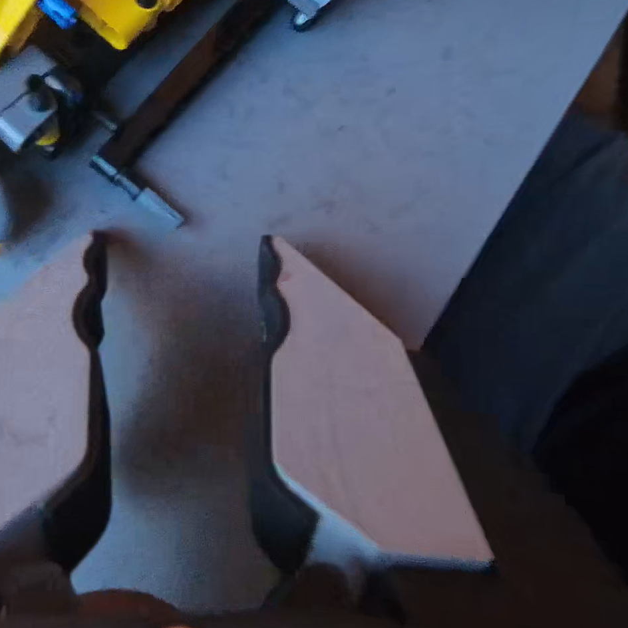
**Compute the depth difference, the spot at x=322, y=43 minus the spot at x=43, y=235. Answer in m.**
About 0.047m further away.

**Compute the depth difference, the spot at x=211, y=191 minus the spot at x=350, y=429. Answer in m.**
About 0.077m further away.

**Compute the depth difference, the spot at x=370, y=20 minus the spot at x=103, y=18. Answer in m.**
About 0.072m further away.

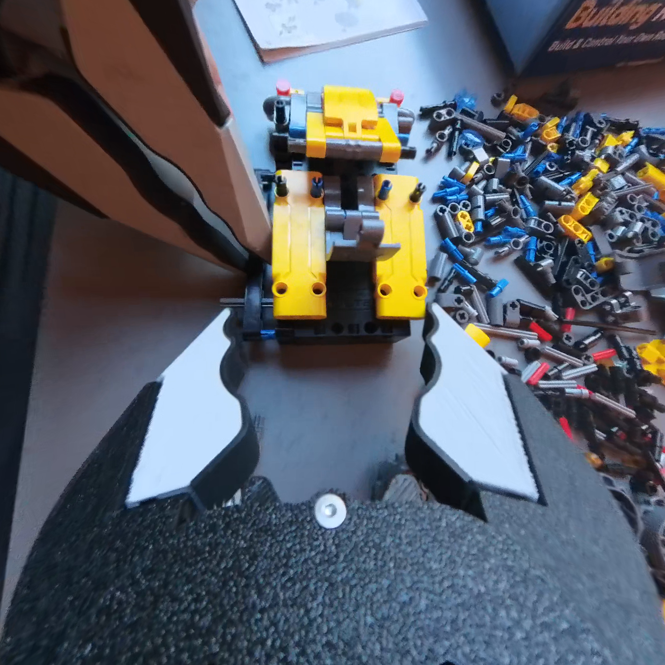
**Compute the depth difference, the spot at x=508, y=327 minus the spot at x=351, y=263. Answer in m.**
About 0.028m further away.

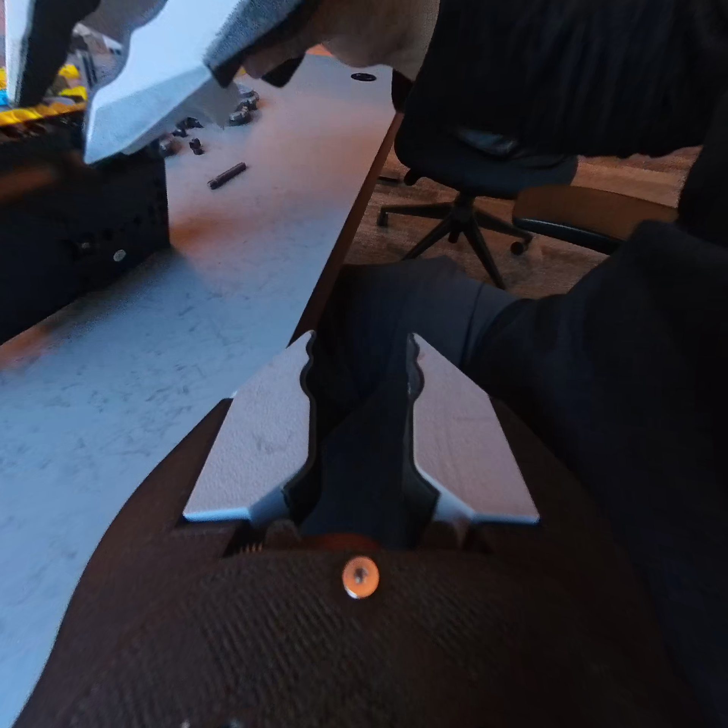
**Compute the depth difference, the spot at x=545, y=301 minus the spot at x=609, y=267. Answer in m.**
About 0.048m further away.

